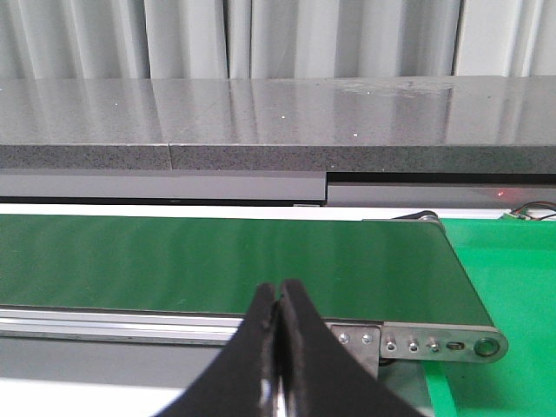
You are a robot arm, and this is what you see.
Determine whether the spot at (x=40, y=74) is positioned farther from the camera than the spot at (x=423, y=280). Yes.
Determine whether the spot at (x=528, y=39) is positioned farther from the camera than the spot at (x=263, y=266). Yes.
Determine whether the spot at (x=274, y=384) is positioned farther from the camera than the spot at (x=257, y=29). No.
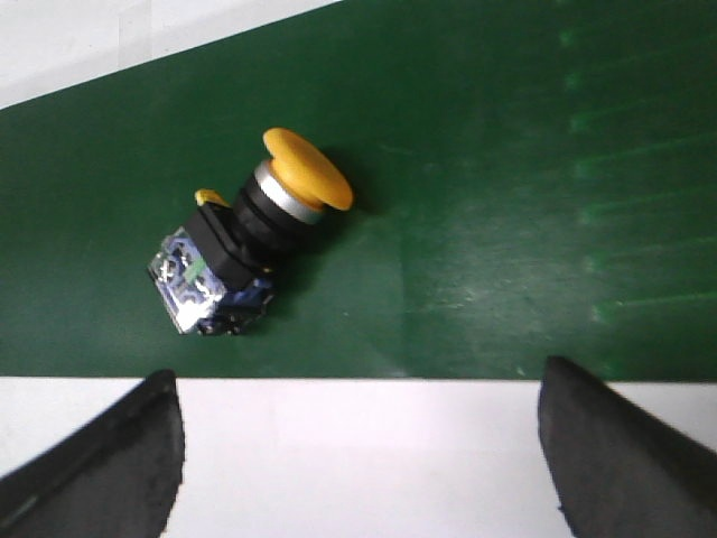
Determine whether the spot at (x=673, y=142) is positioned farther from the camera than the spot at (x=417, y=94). No.
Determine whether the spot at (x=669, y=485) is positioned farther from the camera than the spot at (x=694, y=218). No.
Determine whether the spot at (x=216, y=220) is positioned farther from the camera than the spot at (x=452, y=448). No.
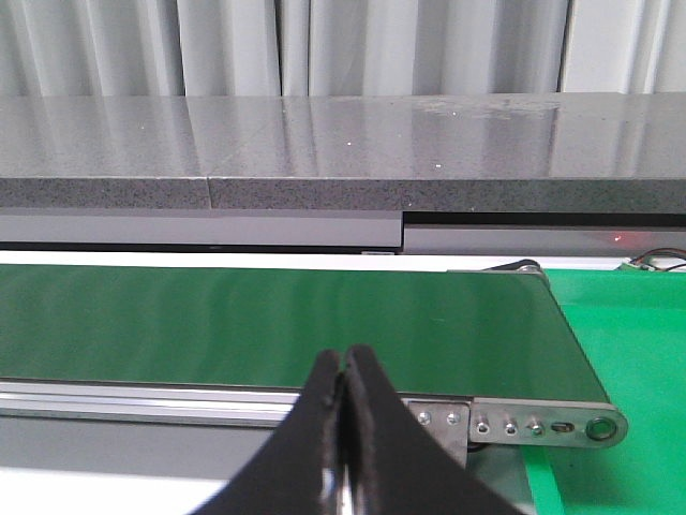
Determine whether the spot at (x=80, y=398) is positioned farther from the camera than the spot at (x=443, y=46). No.
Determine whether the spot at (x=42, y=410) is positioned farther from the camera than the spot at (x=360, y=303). No.
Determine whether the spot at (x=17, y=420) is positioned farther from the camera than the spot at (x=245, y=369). Yes.
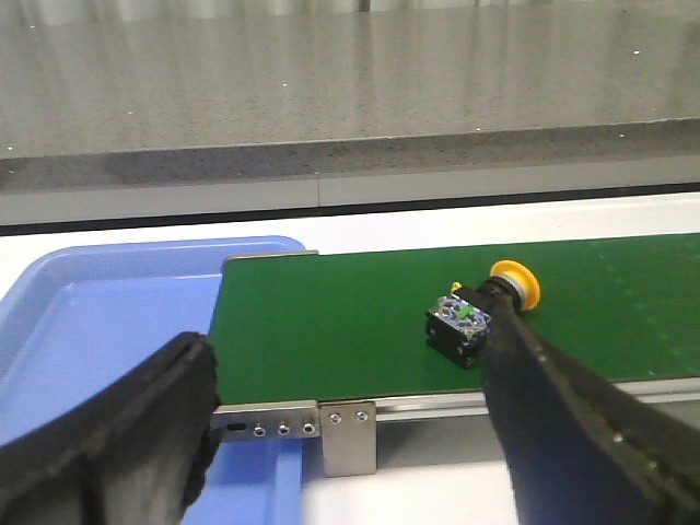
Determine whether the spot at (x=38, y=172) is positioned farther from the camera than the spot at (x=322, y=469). Yes.
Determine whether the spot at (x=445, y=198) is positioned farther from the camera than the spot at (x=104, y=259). Yes.
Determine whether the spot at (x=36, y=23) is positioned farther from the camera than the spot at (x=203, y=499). Yes.
